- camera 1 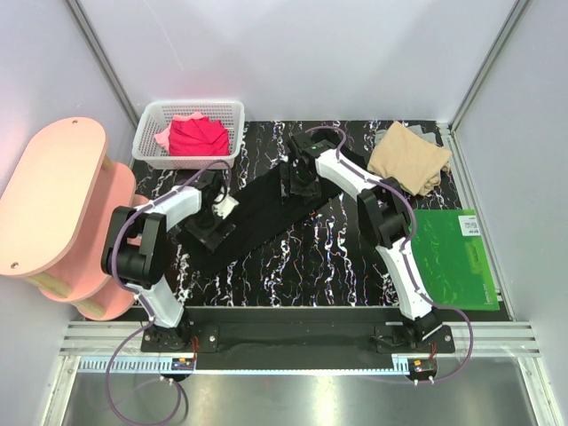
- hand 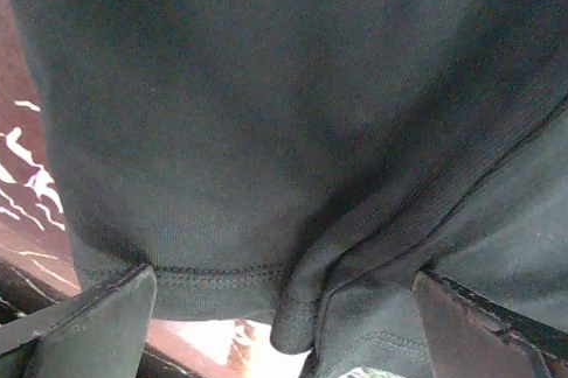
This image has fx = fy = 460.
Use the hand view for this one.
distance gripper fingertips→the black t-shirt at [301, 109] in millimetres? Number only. 61
